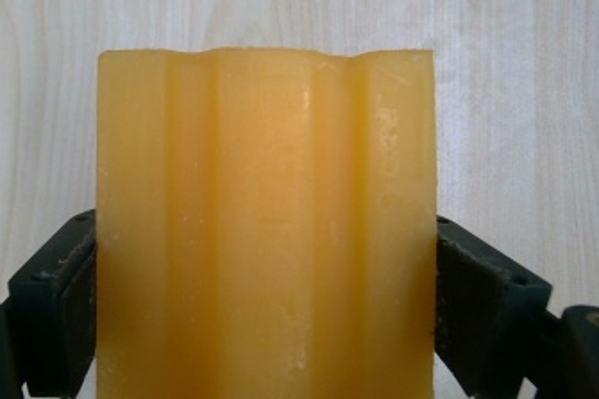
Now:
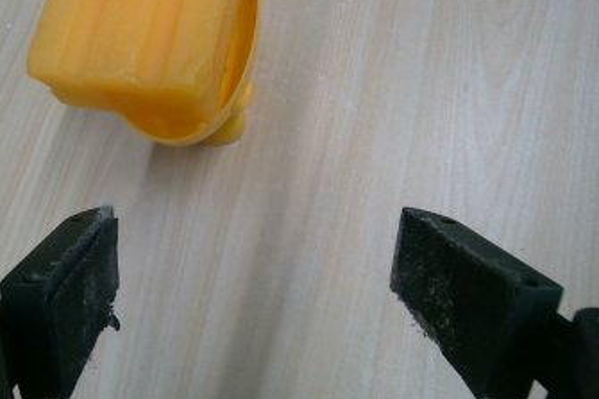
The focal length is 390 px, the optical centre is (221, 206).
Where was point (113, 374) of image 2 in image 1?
out of view
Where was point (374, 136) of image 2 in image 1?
hidden
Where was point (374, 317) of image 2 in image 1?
out of view
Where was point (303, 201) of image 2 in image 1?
hidden
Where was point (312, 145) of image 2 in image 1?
hidden
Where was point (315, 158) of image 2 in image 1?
hidden
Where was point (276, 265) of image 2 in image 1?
out of view
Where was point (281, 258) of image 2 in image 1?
out of view
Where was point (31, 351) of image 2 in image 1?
on the gripper
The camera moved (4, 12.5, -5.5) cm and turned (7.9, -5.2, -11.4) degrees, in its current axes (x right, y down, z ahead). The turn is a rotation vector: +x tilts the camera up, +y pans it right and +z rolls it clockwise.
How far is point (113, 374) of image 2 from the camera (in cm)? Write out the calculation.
Same point in image 1: out of view, so can't triangulate
Depth ≈ 19.6 cm
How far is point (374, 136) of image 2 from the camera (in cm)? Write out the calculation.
Same point in image 1: hidden, so can't triangulate
Depth ≈ 20.4 cm
